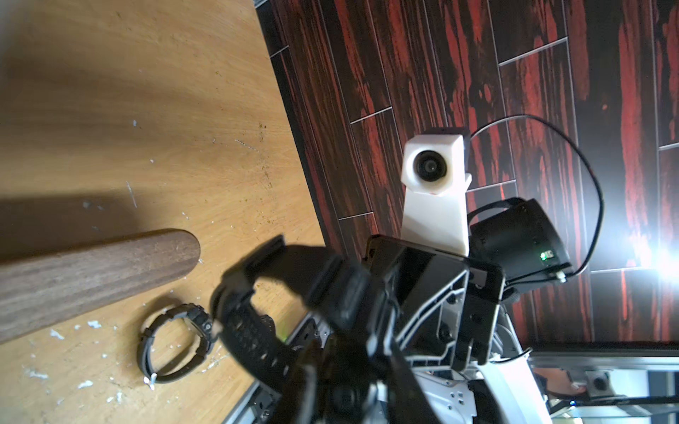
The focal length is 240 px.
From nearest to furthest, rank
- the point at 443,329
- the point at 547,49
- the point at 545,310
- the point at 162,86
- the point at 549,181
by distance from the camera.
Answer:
the point at 443,329 → the point at 162,86 → the point at 547,49 → the point at 549,181 → the point at 545,310

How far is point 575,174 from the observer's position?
19.17 inches

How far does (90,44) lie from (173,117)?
0.097 metres

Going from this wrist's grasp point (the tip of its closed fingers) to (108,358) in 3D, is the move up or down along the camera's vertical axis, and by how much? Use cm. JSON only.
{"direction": "down", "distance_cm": 8.7}

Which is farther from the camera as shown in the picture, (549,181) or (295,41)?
(295,41)

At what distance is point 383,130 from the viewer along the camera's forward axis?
0.587 meters

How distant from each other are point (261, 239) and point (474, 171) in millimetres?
485

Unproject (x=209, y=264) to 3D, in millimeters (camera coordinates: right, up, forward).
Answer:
(-207, -71, 357)

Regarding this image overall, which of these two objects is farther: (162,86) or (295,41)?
(295,41)

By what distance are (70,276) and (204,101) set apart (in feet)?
1.032

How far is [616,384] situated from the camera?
55.2 cm

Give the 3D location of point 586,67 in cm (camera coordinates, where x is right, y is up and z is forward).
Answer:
(44.3, 25.8, 44.1)

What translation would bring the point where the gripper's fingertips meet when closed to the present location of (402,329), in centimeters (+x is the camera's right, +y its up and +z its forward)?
(2.8, -0.4, 2.7)

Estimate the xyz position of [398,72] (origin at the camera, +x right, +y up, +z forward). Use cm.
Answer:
(11.6, 30.5, 54.5)

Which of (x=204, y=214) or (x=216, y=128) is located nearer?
(x=204, y=214)

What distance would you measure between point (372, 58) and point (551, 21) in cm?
34.1

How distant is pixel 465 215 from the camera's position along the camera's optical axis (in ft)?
0.504

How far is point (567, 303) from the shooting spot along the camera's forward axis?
0.558 m

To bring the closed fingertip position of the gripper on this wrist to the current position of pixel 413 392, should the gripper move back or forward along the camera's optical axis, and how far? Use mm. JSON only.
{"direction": "back", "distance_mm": 24}

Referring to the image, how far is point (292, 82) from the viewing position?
632 millimetres

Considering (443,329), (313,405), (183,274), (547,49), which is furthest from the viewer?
(547,49)

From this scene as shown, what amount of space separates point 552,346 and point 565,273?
23.41 inches

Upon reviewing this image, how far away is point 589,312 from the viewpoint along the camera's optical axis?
548mm

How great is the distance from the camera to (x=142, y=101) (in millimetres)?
311

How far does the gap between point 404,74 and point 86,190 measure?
22.42 inches

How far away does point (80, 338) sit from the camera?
228 millimetres

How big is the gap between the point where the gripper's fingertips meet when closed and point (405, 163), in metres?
0.105
